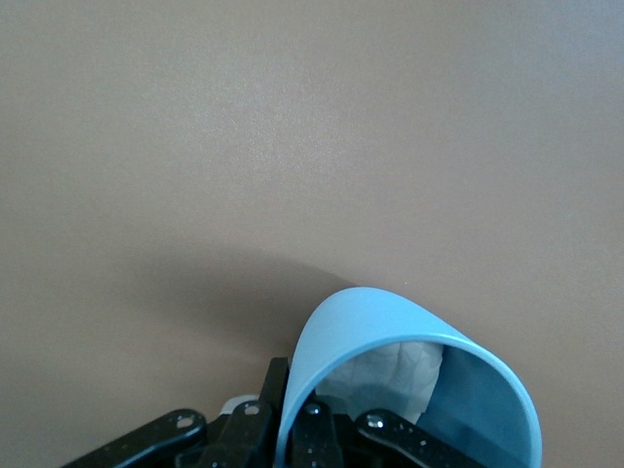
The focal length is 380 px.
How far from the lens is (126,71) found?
202 mm

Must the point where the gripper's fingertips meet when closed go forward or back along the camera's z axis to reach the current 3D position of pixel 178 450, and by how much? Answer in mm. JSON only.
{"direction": "back", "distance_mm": 61}

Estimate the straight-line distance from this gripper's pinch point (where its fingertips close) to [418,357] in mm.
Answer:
57

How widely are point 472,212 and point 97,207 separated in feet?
0.690

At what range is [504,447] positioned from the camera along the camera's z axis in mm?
132

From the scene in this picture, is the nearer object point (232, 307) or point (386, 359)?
point (386, 359)

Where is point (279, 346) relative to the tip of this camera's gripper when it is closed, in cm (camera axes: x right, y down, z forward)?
(-1.0, 0.0, 5.3)

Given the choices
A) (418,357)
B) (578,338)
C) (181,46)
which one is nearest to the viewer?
(418,357)

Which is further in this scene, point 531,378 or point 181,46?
point 531,378

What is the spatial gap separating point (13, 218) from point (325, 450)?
0.692ft

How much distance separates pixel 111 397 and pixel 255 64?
0.204m

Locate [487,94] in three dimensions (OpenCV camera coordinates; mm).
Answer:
(98, -82, 213)

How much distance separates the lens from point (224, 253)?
0.212m

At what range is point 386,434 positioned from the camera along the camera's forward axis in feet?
0.339

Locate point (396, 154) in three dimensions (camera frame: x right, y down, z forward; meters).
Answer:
(0.046, -0.047, 0.213)

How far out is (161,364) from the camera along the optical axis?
0.214 meters

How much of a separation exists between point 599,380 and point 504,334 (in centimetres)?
6.8

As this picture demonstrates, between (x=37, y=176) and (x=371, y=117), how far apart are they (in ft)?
0.609

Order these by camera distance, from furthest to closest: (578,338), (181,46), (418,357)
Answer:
(578,338) → (181,46) → (418,357)

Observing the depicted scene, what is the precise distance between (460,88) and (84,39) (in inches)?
8.13

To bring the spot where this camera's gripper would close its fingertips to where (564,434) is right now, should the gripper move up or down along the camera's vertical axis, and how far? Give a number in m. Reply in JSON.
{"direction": "down", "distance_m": 0.059}

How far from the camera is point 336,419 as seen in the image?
11.8 centimetres

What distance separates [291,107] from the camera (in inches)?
8.18

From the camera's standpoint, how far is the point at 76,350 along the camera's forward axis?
0.211 metres

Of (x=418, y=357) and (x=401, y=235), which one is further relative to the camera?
(x=401, y=235)

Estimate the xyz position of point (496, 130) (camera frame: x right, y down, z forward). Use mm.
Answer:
(104, -62, 215)

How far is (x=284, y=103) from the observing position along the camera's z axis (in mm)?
207
